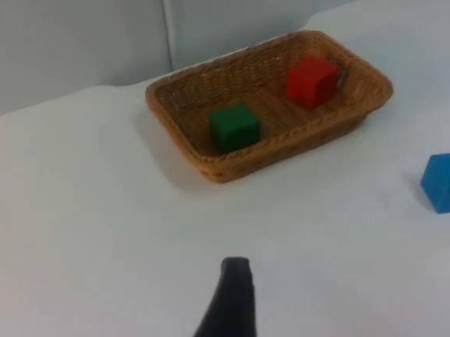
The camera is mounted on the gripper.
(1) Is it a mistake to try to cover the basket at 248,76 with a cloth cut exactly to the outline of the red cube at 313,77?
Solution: Yes.
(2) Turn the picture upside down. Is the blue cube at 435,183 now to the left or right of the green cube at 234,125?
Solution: Left.
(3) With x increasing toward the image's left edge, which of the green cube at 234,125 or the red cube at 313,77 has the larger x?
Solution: The green cube.
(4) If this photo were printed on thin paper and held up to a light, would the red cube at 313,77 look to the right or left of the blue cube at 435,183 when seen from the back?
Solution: Right.
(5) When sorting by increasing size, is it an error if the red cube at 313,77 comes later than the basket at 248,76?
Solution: Yes.
